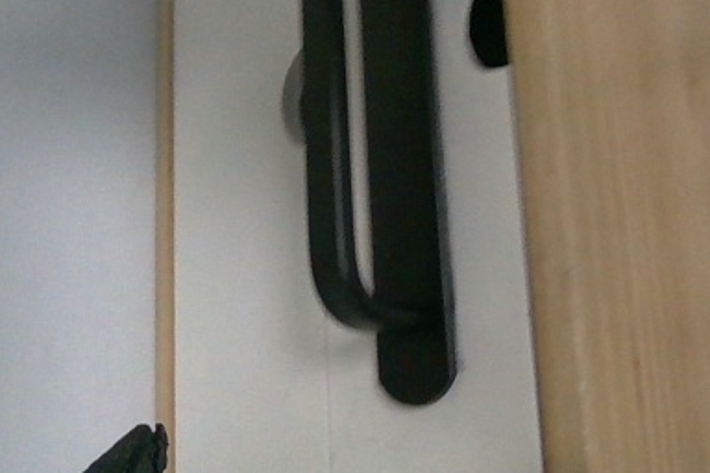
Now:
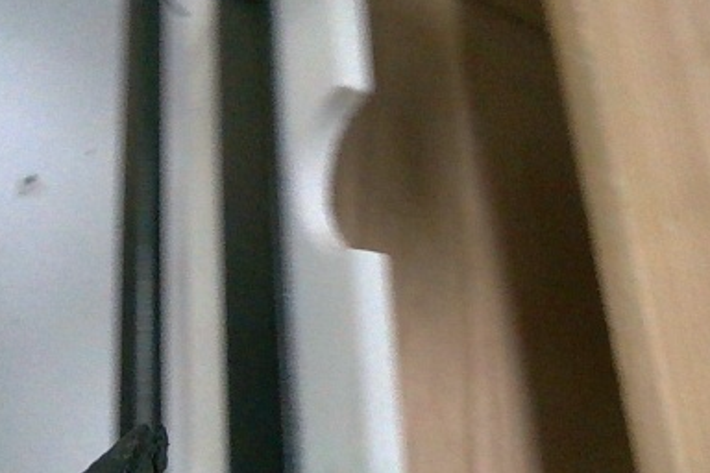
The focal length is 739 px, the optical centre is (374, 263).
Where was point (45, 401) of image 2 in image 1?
out of view
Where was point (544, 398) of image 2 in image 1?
hidden
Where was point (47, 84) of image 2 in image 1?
out of view
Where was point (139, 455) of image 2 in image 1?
on the gripper
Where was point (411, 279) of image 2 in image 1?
hidden
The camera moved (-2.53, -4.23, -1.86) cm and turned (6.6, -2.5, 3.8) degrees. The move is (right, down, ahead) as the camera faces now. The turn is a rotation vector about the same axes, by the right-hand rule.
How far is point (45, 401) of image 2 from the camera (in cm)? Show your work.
Same point in image 1: out of view, so can't triangulate
Estimated depth ≈ 30.1 cm
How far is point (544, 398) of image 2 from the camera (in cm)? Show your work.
Same point in image 1: hidden, so can't triangulate
Estimated depth ≈ 29.7 cm
